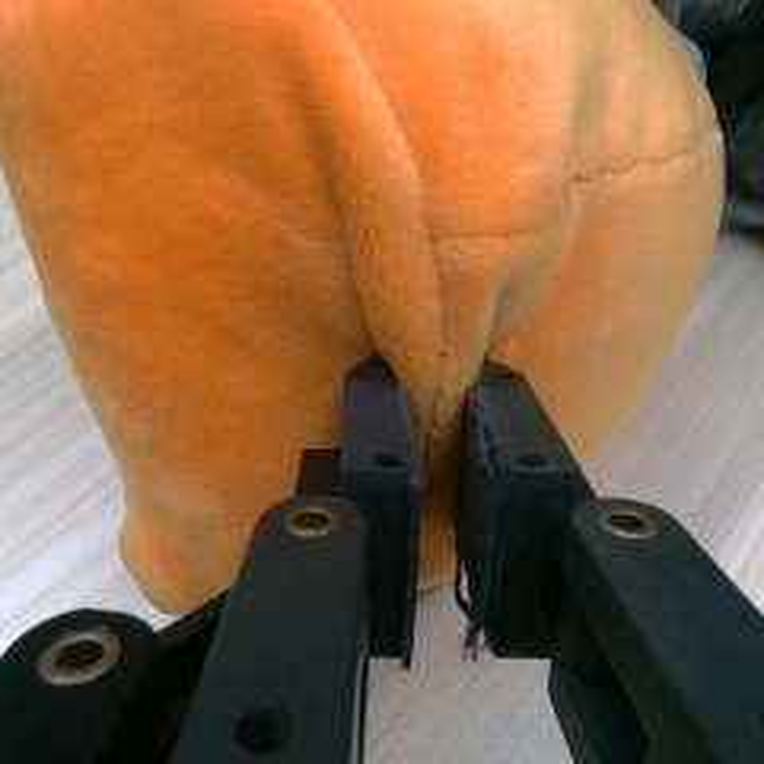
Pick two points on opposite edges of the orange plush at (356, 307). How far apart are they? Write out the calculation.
True span ≈ 11.5 cm
Edges: (49, 307), (689, 307)
Span in pixels = 689 - 49 = 640 px
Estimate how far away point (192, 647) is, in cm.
6.6
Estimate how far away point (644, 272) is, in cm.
11.7
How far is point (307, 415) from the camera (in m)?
0.105
